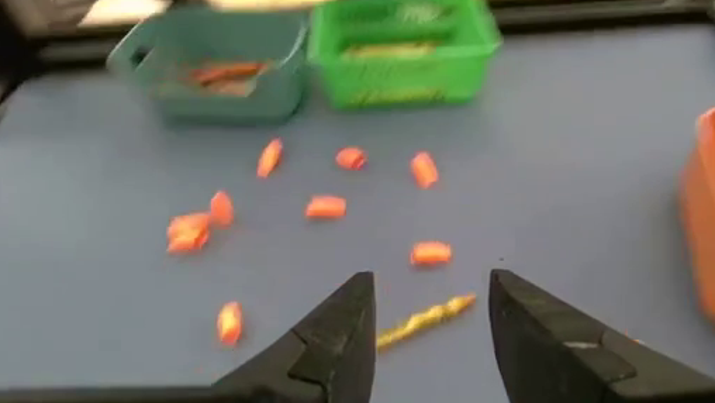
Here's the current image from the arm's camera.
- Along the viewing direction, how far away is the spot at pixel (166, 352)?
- Around 273mm.
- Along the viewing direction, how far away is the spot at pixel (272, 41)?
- Around 454mm.
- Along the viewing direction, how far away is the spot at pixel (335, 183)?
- Around 358mm.
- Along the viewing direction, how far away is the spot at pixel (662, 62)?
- Around 437mm.
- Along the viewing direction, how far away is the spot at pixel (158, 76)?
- Around 451mm.
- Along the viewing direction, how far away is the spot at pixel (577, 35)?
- Around 486mm.
